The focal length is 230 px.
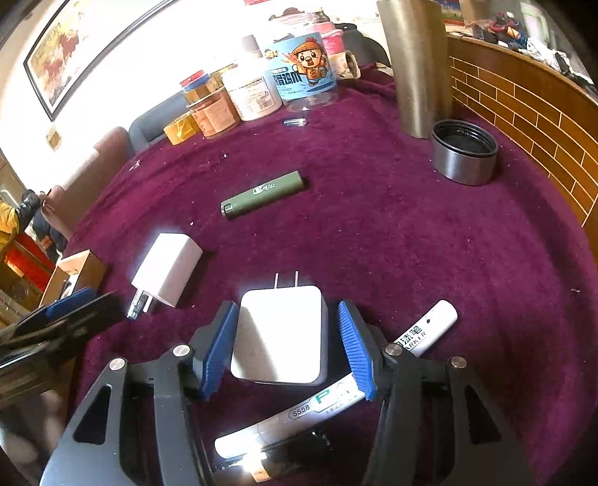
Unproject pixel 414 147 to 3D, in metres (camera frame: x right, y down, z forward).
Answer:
(0.117, -0.095, 0.199)

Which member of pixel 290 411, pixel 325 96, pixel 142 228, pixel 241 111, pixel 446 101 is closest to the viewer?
pixel 290 411

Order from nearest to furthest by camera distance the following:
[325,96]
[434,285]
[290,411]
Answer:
[290,411], [434,285], [325,96]

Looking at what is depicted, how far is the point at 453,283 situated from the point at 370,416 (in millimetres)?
87

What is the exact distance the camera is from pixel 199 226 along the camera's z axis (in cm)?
21.9

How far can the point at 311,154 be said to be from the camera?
23.8 centimetres

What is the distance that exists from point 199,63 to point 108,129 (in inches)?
39.86

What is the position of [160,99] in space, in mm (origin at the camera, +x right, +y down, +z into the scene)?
(-1020, -1085, 1261)

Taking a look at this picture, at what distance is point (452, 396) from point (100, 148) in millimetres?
1942

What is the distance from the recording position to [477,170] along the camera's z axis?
0.453ft

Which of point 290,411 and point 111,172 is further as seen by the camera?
point 111,172

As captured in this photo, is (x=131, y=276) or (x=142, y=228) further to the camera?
(x=142, y=228)

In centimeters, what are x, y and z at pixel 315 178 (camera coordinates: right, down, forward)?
(1.6, -6.0, 20.9)

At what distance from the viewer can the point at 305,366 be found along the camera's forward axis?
0.09 m

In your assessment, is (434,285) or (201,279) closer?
(434,285)

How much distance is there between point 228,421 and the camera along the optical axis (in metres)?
0.10

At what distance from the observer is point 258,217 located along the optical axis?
19.7 cm

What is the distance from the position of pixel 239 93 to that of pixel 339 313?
385mm

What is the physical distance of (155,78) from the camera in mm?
1124

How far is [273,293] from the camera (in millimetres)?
116

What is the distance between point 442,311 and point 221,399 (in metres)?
0.13

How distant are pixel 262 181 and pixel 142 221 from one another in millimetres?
191

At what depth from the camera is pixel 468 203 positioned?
0.14 m
